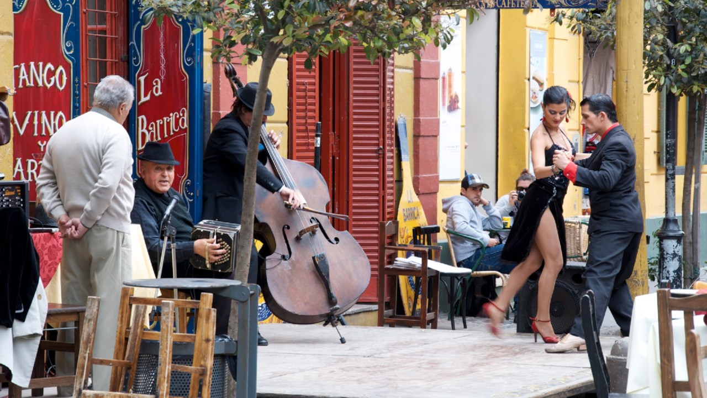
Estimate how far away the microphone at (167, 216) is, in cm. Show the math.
Edges: (175, 195), (161, 233)
Actual size across the line of sight ~ 22.0 cm
Size in pixels = sqrt((175 - 161)**2 + (233 - 195)**2) = 40 px
Focal length ~ 2370 px
Depth = focal length * actual size / size in pixels = 2370 * 22.0 / 40 = 1303.5 cm
